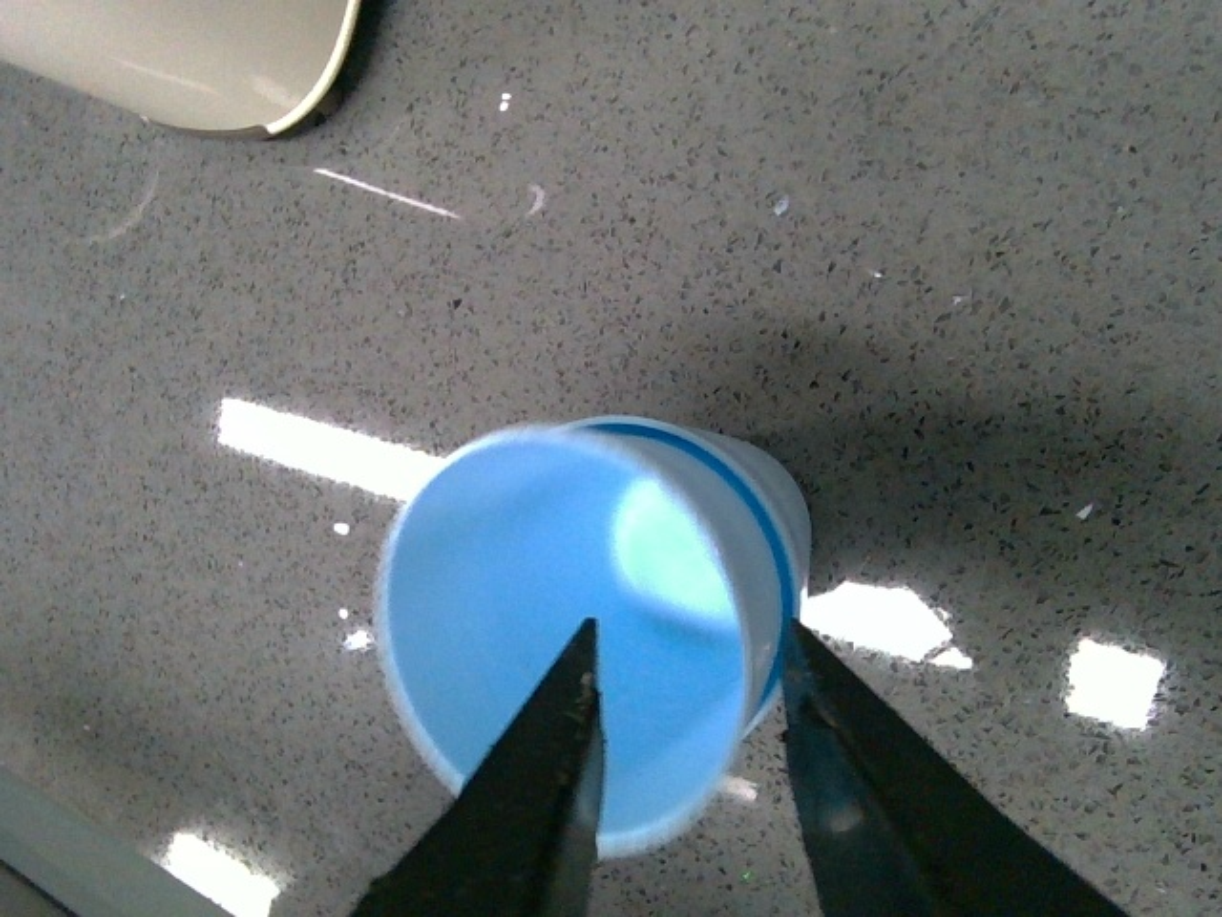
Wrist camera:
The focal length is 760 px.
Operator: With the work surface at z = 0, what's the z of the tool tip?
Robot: approx. 13.6 centimetres
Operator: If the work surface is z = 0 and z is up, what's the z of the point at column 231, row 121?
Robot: approx. 2.8 centimetres
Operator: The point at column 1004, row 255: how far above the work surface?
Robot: approx. 0.0 centimetres
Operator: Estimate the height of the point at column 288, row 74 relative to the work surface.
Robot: approx. 3.0 centimetres
